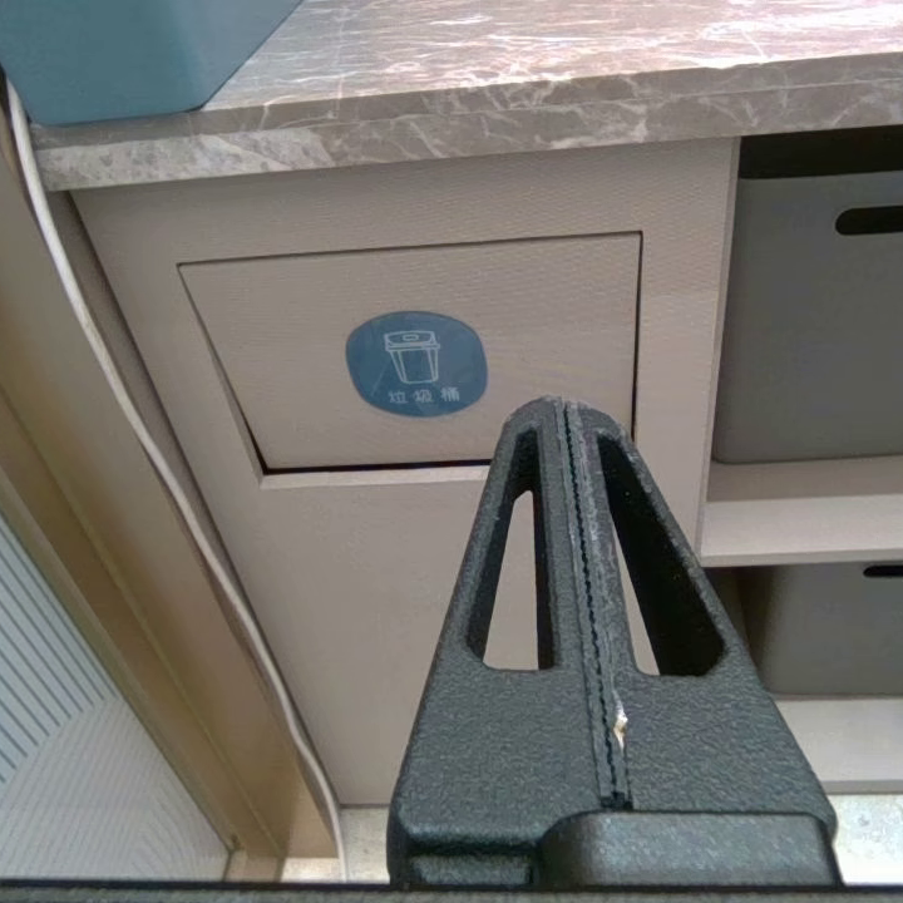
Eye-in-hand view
Looking at the gripper camera image, is the round blue sticker wider than 20 cm? True or false?
false
Against the built-in trash bin seen at (883, 211), is the round blue sticker down or up in the picture?
down
The built-in trash bin seen at (883, 211) is fixed in place; which horizontal direction should the round blue sticker be shifted to reach it?
right
